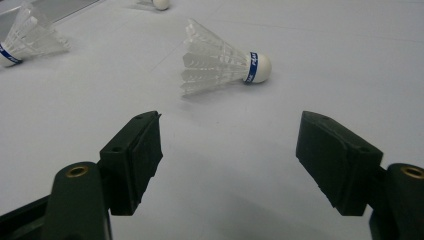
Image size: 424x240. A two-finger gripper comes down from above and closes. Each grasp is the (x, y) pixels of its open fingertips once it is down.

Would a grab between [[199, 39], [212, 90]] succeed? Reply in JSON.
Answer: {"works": true}

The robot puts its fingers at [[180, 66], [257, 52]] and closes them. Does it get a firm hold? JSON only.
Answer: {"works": false, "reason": "slips"}

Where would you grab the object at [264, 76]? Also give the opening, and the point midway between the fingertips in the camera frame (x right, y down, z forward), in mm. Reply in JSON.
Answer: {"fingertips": [[181, 44], [204, 90]], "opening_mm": 75, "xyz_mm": [-17, -46, 182]}

